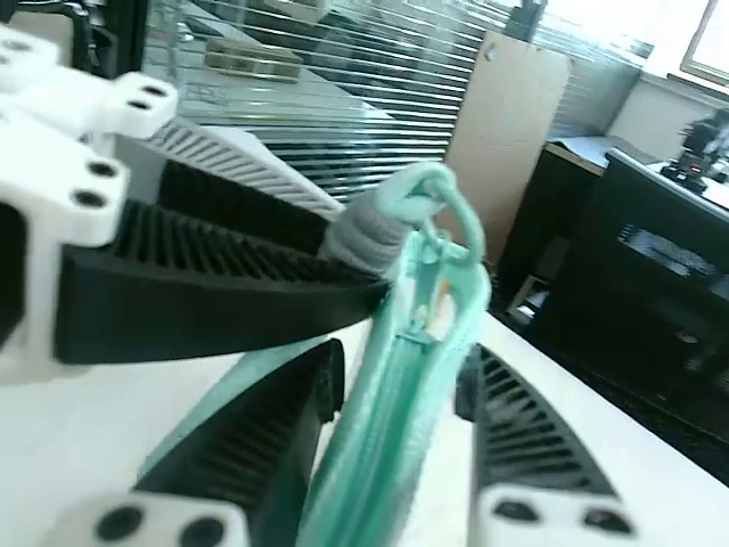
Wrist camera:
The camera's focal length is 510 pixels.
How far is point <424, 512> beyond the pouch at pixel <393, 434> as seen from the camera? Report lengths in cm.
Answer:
It's 22.2 cm farther away.
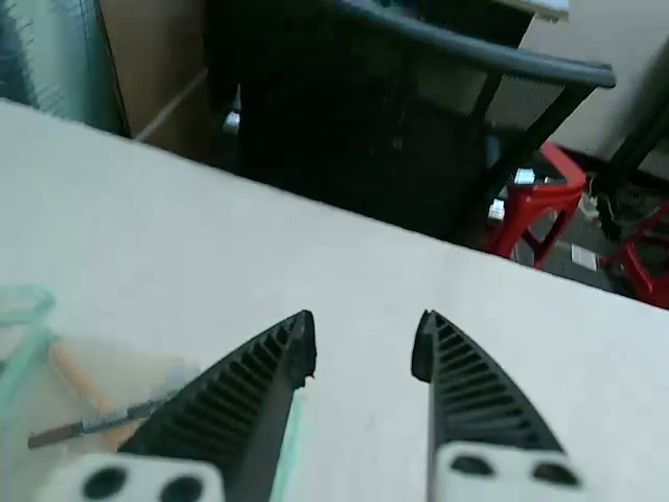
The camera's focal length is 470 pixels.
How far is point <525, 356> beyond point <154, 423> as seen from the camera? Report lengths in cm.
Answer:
It's 38.0 cm farther away.
